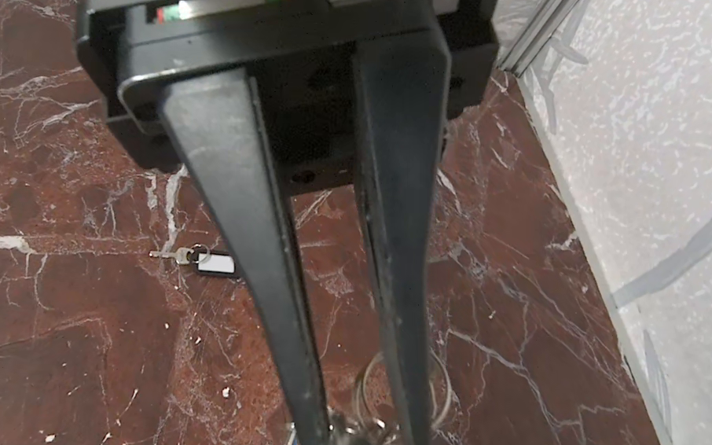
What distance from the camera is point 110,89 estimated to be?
12.6 cm

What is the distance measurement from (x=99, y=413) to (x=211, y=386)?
0.246 feet

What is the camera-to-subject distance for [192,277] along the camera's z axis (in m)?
0.438

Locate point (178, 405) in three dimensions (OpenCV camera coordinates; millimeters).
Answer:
(-126, 118, 384)

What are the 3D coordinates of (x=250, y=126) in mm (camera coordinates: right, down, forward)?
(-22, -19, 109)

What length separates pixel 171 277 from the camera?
0.430m

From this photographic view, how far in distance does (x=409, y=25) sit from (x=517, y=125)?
674 millimetres

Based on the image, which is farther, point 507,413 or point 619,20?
point 619,20

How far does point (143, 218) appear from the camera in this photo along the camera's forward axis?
44.6cm

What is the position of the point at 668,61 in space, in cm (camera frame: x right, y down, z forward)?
(36.3, -17.8, 61.8)

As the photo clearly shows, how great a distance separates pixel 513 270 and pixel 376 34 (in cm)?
51.1

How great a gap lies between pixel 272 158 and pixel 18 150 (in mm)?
423

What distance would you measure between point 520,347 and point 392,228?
0.465 m

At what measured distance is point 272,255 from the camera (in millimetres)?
107

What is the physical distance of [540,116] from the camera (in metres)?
0.799

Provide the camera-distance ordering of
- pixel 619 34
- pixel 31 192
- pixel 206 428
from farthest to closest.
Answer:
pixel 619 34, pixel 31 192, pixel 206 428

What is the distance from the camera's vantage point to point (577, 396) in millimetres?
532

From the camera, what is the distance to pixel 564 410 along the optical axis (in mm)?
517

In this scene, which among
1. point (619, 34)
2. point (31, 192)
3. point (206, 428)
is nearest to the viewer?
point (206, 428)

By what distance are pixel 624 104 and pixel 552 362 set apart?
32.9 cm

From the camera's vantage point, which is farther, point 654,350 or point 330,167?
point 654,350

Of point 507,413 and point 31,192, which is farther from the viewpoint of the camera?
point 507,413

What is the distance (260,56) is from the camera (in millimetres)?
111
